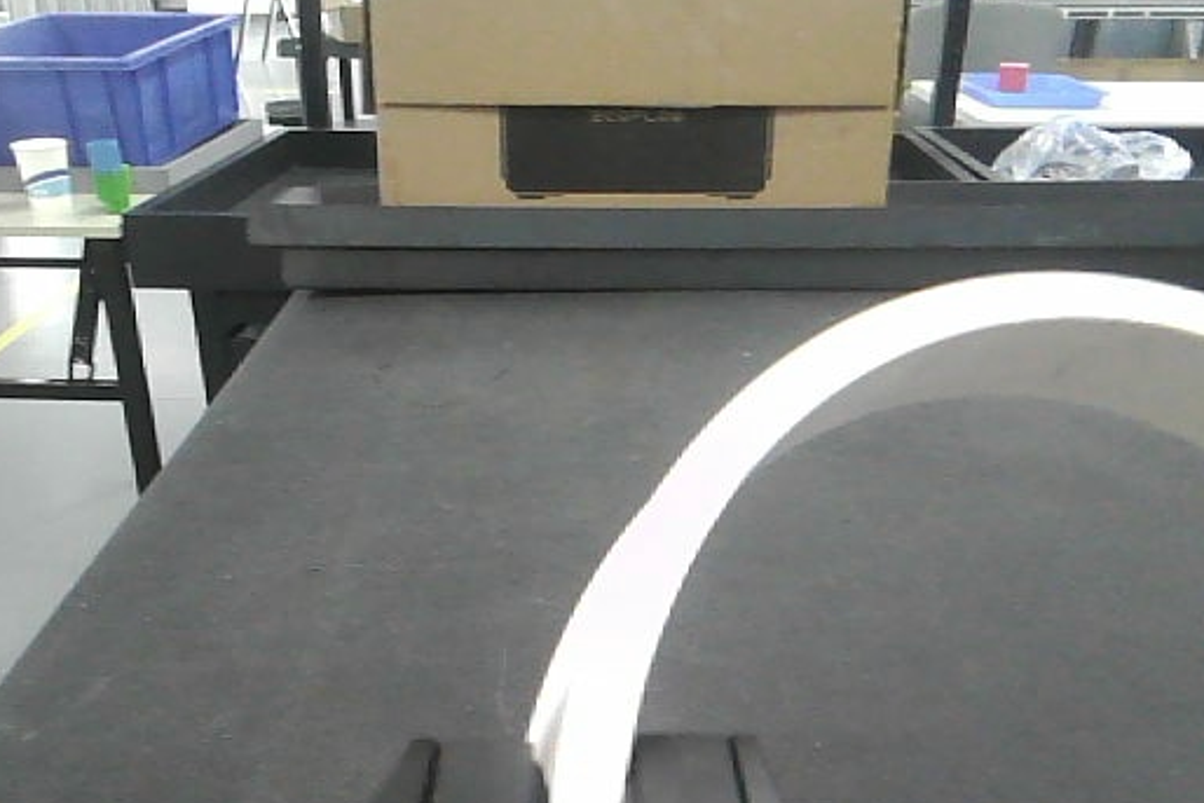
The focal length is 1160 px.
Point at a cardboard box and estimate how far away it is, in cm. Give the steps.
Location: (635, 80)
Endpoints: (378, 91), (898, 91)
Apparent span = 898 - 378 = 520 px
Real span ≈ 44.4 cm
Distance = focal length × real span / apparent span = 1160 × 44.4 / 520 = 99.0 cm
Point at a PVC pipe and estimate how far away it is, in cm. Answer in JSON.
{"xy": [825, 387], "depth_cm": 13.7}
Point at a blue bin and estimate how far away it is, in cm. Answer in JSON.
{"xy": [76, 80], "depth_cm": 157.5}
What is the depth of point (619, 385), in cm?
87.1
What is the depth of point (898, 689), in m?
0.527
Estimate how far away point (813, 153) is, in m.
1.040
